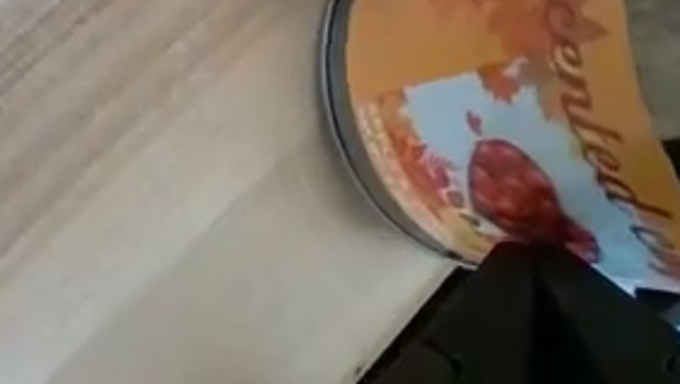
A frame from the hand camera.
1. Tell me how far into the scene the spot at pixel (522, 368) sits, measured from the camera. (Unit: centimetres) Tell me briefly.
6.9 centimetres from the camera.
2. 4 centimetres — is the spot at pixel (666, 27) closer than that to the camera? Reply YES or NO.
NO
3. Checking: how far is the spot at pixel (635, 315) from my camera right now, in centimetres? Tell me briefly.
Close to 7.8 centimetres.
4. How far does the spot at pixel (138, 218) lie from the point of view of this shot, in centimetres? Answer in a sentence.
It's 13.4 centimetres away.
